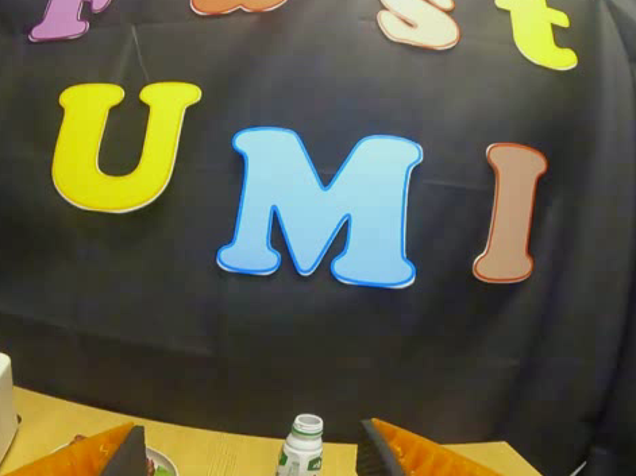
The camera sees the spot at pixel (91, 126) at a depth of 79.8 centimeters.
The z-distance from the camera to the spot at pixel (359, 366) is 78.4 centimeters.
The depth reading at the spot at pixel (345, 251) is 78.4 centimeters.
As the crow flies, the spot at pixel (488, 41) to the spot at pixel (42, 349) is 121.8 centimeters.
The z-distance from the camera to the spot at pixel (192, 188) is 79.4 centimeters.
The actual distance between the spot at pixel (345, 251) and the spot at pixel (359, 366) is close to 24.5 centimeters.
